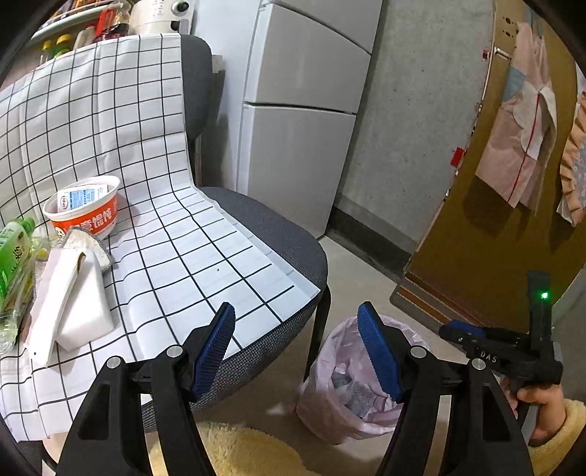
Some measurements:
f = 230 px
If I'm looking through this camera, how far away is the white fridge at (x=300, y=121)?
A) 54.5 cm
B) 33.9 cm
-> A)
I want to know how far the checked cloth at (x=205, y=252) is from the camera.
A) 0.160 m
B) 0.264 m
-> B)
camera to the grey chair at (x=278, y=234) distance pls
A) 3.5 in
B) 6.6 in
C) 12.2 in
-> C)
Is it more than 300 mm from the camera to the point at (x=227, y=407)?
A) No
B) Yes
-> B)
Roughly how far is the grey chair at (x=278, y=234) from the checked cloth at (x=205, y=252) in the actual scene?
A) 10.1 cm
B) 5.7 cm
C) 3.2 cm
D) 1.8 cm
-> A)
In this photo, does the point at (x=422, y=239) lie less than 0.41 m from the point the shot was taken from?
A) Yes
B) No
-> B)
